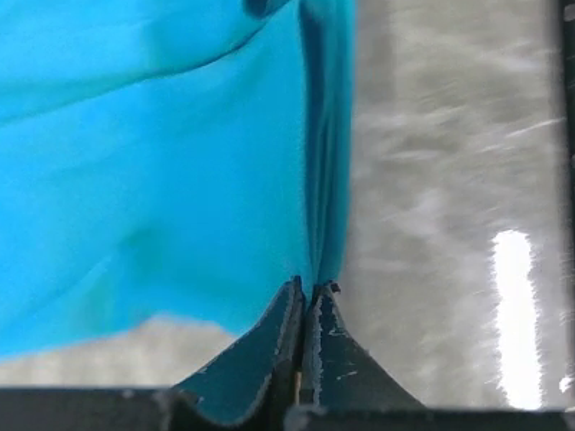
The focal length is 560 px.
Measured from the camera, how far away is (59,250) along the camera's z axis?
0.23 meters

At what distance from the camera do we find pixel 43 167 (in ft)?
0.75

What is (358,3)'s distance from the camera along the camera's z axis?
0.21m

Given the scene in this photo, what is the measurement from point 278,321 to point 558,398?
0.458 ft

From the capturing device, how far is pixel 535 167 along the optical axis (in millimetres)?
198

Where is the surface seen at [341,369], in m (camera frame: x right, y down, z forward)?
(0.009, 0.025, 0.089)

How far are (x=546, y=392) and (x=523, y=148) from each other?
0.09 m

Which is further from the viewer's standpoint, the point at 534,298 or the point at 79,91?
the point at 79,91

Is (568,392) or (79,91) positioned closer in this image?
(568,392)

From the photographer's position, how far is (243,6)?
21.1 centimetres

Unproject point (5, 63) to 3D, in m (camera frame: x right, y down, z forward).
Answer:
(-0.109, -0.059, 0.227)

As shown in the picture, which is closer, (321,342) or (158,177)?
(321,342)

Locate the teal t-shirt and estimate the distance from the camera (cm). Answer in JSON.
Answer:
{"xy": [91, 99], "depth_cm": 22.2}

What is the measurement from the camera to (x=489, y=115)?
0.20m

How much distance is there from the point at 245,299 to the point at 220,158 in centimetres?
5.4

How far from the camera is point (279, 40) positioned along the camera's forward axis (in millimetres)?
207

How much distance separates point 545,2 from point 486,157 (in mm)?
59

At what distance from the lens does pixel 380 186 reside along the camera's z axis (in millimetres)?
209
